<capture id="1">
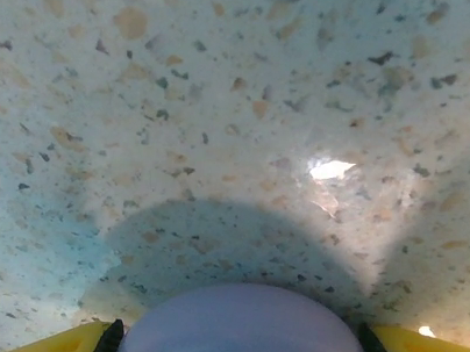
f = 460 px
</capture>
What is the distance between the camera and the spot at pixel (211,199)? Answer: about 7.6 cm
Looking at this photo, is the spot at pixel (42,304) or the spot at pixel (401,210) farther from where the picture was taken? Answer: the spot at pixel (42,304)
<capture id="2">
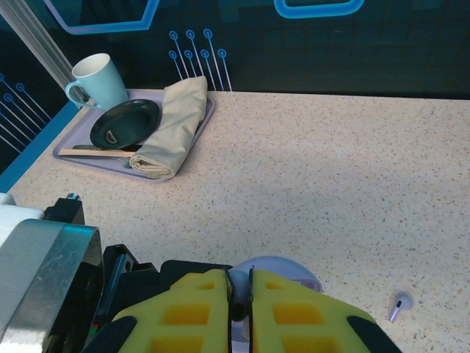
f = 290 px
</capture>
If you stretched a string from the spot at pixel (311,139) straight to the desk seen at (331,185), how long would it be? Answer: about 9.7 cm
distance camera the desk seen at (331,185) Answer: about 42.2 cm
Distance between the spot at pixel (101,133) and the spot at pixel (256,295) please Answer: about 59.5 cm
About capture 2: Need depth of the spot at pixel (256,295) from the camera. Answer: about 7.2 cm
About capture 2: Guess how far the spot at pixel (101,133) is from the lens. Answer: about 58.3 cm
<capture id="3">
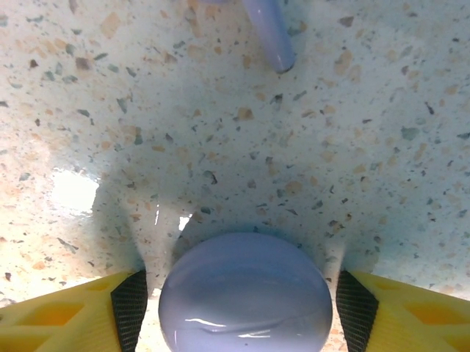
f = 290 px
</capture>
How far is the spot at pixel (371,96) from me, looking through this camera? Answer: about 7.0 cm
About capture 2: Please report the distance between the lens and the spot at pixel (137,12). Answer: about 53.5 cm
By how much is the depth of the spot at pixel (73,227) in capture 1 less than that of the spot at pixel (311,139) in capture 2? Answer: 39.6 cm
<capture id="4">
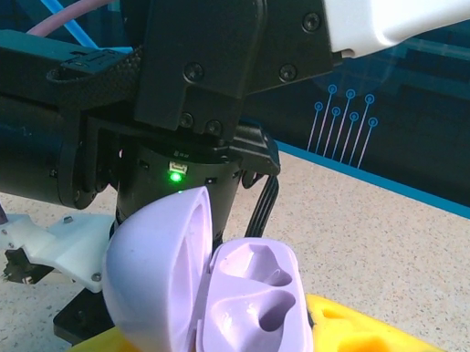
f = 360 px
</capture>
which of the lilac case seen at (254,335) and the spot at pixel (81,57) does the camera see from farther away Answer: the spot at pixel (81,57)
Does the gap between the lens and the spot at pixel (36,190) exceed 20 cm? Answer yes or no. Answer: no
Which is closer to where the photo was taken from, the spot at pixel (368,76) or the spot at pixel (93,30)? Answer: the spot at pixel (93,30)
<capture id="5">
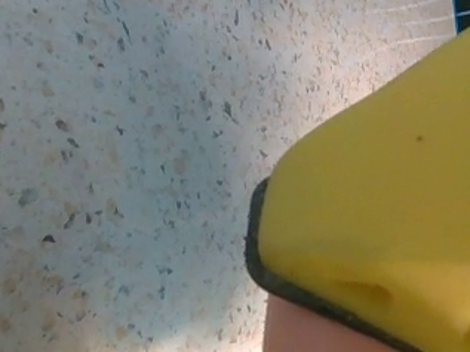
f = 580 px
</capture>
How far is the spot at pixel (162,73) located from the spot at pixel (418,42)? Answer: about 26.6 cm
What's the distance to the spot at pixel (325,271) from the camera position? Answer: about 5.6 cm
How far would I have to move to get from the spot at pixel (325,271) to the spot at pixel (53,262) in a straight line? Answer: about 6.1 cm
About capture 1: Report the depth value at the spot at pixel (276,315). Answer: about 7.6 cm
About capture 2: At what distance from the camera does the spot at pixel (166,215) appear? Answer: about 45.1 cm
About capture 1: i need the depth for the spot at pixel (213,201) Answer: about 7.6 cm
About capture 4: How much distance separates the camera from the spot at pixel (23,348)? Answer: about 26.8 cm
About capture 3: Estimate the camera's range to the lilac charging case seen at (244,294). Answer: about 7.1 cm
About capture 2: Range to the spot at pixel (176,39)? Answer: about 55.6 cm
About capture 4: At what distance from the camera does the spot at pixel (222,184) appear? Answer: about 15.3 cm
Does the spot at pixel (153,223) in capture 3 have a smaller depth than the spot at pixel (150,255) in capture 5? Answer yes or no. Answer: yes
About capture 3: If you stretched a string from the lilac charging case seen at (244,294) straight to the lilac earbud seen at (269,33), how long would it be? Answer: about 6.0 cm
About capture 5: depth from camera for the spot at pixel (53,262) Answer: about 10.2 cm
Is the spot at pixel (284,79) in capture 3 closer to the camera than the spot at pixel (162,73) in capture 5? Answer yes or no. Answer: yes
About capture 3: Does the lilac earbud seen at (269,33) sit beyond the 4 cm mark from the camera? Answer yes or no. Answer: yes
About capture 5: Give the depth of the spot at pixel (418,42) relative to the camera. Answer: about 35.6 cm
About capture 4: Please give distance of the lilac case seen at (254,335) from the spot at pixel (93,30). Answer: about 58.7 cm
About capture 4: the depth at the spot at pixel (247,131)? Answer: about 15.5 cm
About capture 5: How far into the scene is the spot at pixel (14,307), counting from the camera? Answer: about 9.4 cm
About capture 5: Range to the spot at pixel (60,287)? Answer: about 10.3 cm
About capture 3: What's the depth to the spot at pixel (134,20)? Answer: about 6.4 cm
